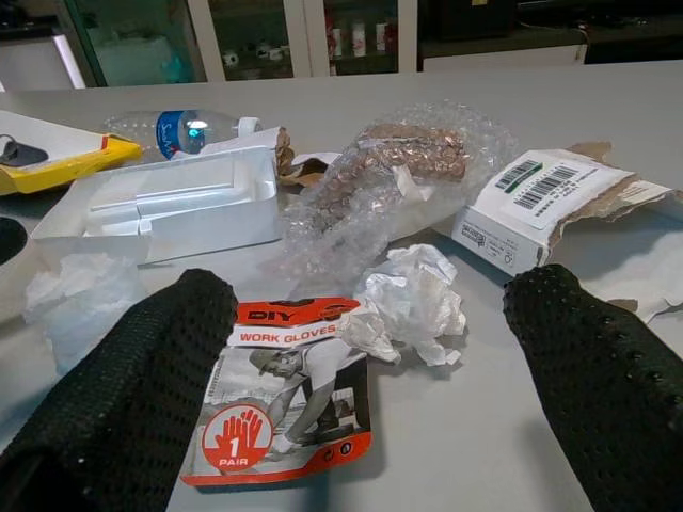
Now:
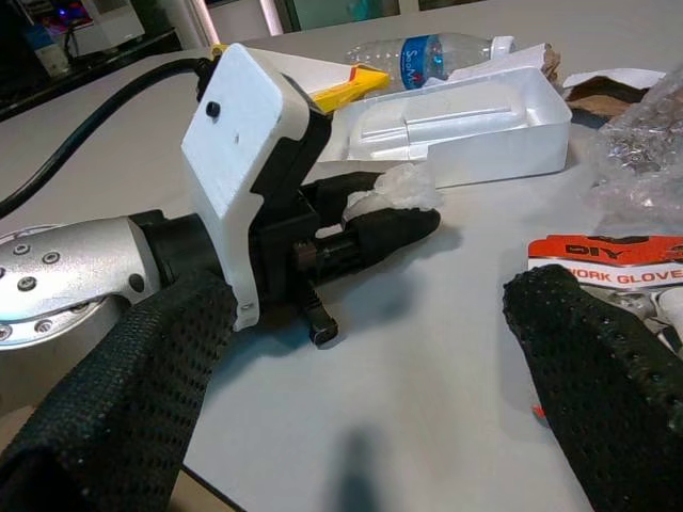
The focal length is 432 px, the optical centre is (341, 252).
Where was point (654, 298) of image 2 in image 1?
[304, 353]
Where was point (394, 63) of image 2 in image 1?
[150, 133]
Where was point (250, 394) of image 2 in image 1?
out of view
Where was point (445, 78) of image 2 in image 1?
[197, 151]
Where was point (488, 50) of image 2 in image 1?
[236, 128]
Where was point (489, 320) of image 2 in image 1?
hidden
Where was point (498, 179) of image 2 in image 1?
[226, 249]
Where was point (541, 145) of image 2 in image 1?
[256, 218]
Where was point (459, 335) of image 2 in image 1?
hidden
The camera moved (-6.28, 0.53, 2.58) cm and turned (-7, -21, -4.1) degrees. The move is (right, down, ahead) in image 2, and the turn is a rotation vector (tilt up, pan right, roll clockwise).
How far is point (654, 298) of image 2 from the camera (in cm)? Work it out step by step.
Same point in image 1: (304, 353)
Lens distortion: small
Corrected for the turn = (304, 353) rotated by (7, 21, 4.1) degrees = (459, 303)
Shift in x = 459 - 654 = -195 px
Pixels from centre = 459 - 341 = 118 px
Depth = (focal length × move right - pixels from centre × move ahead) / shift = (432 × (-6.28) - 118 × 2.58) / (-195) = (-2712.96 - 304.44) / (-195) = -3017.4 / (-195) = 15.5 cm
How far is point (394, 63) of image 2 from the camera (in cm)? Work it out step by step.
Same point in image 1: (150, 133)
Lens distortion: small
Corrected for the turn = (150, 133) rotated by (7, 21, 4.1) degrees = (326, 79)
Shift in x = 326 - 394 = -68 px
Pixels from centre = 326 - 341 = -15 px
Depth = (focal length × move right - pixels from centre × move ahead) / shift = (432 × (-6.28) - (-15) × 2.58) / (-68) = (-2712.96 - (-38.7)) / (-68) = -2674.26 / (-68) = 39.3 cm
